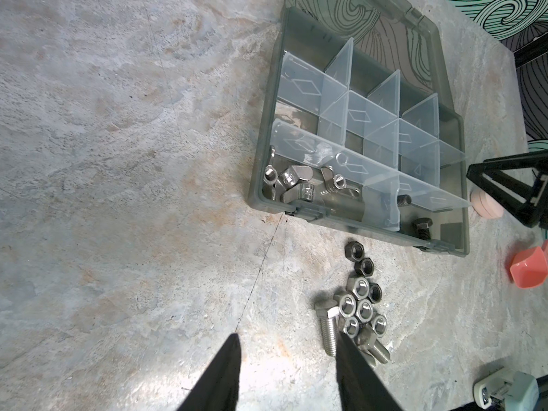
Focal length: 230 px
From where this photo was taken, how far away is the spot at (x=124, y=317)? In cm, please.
approximately 18.5 cm
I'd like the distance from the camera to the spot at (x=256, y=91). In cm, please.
approximately 26.3 cm
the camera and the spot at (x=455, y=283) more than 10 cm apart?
yes
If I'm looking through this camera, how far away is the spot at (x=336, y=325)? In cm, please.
approximately 23.6 cm
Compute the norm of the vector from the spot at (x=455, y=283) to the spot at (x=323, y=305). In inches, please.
approximately 10.1 in
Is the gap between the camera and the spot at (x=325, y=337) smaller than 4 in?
no
